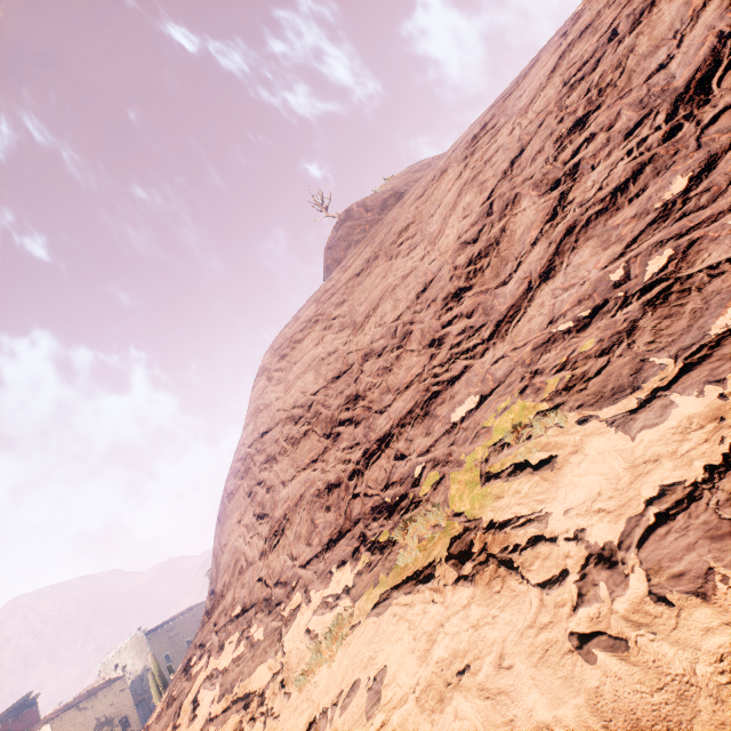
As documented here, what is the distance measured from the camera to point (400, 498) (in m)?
4.58

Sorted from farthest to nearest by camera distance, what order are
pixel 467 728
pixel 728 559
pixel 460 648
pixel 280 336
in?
pixel 280 336 > pixel 460 648 > pixel 467 728 > pixel 728 559

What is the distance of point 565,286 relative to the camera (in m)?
4.15

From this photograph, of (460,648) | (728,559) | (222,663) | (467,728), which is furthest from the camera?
(222,663)

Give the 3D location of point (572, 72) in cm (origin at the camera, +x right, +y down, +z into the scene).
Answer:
(366, -518, 646)

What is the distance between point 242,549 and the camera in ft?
27.3

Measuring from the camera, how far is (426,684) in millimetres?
2018

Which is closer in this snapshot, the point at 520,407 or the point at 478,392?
the point at 520,407

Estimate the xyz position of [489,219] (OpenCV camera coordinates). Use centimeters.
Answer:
(230, -270, 678)

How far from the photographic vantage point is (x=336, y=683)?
9.33 ft

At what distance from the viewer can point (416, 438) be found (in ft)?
17.1

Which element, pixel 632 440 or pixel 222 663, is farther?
pixel 222 663

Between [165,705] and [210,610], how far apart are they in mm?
1902

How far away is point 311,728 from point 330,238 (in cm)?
2771

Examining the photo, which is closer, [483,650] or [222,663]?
[483,650]

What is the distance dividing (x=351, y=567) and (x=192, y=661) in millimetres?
5339

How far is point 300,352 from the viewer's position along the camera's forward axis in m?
12.0

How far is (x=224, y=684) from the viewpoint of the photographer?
16.7ft

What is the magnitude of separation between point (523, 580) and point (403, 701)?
98cm

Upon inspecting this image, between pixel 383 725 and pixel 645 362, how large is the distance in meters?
2.76

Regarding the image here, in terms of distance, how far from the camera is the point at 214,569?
9.59 metres

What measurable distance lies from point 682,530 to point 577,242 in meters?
3.89

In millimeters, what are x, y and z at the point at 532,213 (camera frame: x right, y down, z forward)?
(2600, -2369, 5680)
